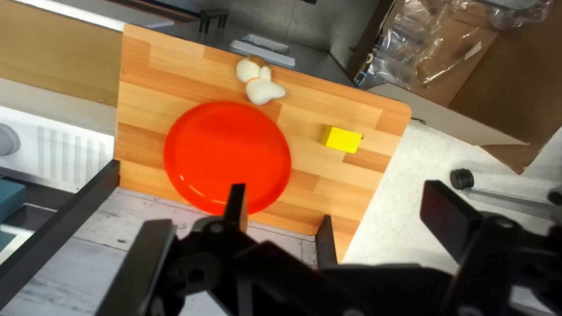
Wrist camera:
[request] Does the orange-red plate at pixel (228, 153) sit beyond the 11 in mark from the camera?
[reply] Yes.
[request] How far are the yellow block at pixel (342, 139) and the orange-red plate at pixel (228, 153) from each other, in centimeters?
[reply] 16.7 cm.
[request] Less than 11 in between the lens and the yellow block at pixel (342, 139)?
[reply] No.
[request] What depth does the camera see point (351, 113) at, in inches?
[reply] 17.4 in.
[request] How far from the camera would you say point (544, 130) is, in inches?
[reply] 23.9 in.
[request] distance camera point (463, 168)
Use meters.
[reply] 1.006 m.
